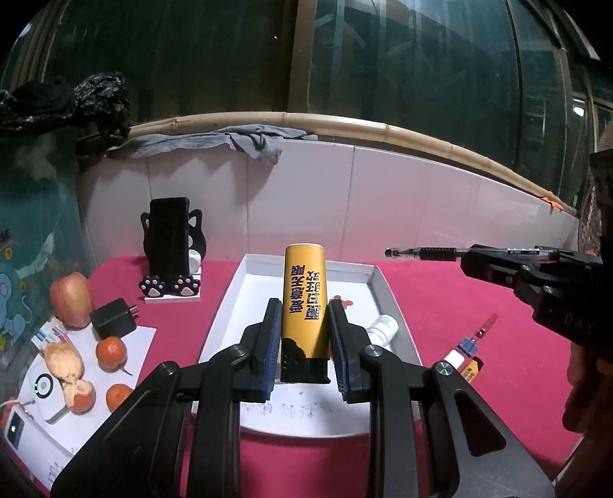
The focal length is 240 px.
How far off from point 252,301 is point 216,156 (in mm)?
264

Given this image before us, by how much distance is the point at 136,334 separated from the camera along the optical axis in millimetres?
268

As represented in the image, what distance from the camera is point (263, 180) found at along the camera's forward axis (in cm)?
41.9

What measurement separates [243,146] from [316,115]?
0.160 metres

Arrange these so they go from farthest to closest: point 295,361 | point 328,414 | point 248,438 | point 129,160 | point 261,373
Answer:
point 129,160, point 328,414, point 248,438, point 295,361, point 261,373

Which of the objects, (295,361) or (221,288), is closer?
(295,361)

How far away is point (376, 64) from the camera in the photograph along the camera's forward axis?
1.678ft

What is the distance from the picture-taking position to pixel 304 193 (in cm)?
44.3

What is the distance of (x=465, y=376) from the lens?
237mm

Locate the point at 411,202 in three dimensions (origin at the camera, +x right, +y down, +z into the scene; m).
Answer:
(0.244, -0.111, 0.488)

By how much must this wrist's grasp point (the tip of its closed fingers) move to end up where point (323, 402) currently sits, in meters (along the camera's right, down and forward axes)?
(0.024, 0.138, 0.098)

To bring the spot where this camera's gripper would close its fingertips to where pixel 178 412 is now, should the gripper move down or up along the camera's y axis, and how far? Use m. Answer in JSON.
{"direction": "down", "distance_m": 0.017}

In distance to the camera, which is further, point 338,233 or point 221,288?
point 338,233

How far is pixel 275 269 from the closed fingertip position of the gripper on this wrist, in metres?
0.316

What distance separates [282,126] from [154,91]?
1.358 feet

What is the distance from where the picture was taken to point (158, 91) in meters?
0.438

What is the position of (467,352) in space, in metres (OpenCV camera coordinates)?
(0.262, 0.162, 0.285)

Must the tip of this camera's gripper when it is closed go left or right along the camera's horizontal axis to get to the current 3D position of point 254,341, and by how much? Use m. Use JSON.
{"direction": "left", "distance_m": 0.019}

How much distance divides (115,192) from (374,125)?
558 millimetres

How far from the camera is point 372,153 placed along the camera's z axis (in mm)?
428

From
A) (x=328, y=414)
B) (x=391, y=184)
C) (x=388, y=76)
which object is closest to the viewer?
(x=328, y=414)

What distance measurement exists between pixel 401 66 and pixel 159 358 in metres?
0.911

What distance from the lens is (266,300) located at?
1.260 ft

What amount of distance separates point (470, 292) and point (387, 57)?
69.7 centimetres

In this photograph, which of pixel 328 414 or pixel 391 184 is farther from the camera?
pixel 391 184

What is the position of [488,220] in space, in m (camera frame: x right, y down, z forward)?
(0.569, -0.093, 0.560)

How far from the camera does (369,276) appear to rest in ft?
1.470
